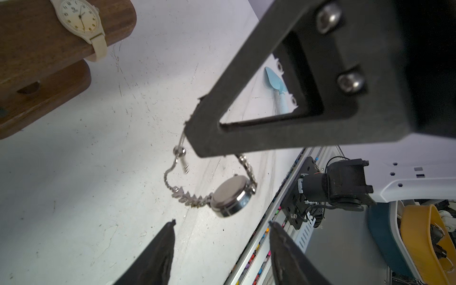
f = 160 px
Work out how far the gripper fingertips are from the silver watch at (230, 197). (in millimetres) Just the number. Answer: 24
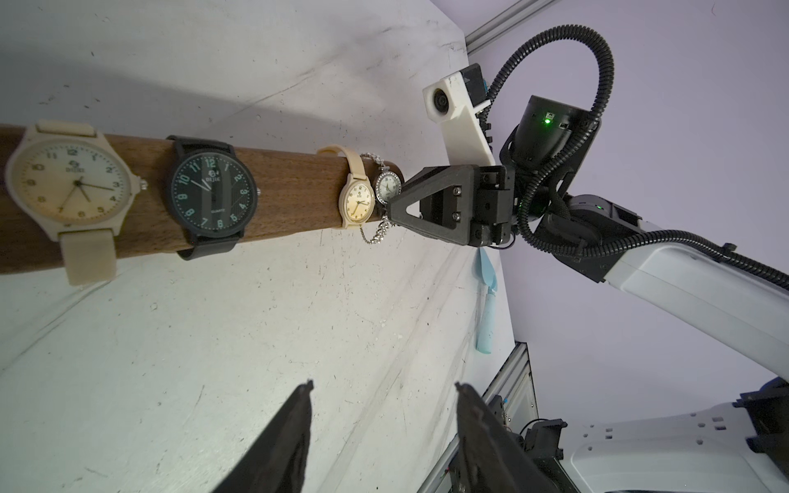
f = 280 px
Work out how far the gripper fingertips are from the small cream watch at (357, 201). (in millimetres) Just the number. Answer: 142
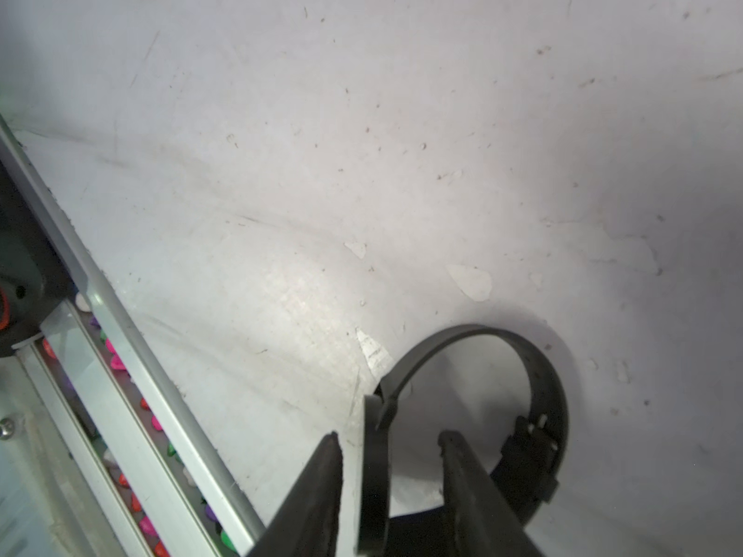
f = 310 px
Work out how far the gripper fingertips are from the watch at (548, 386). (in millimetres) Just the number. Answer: 57
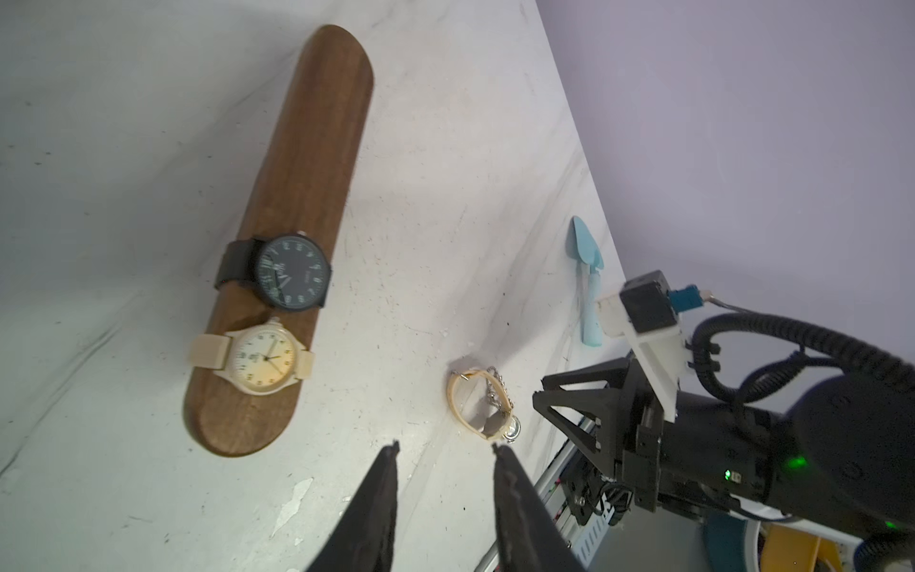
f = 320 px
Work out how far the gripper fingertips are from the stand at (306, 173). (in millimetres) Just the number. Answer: 172
